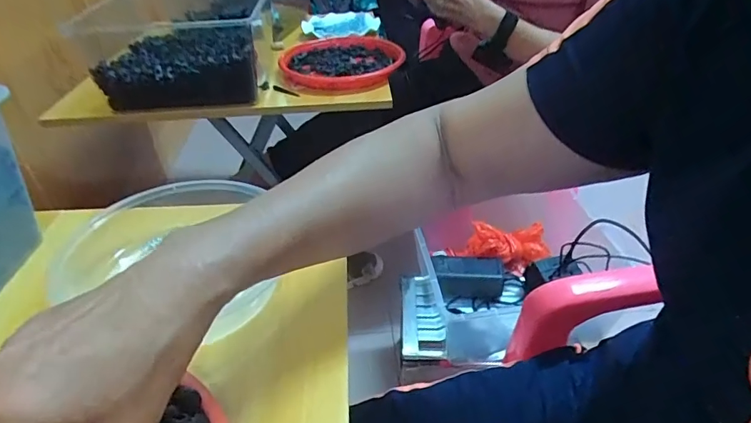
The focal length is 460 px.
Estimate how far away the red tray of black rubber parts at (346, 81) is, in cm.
90.5
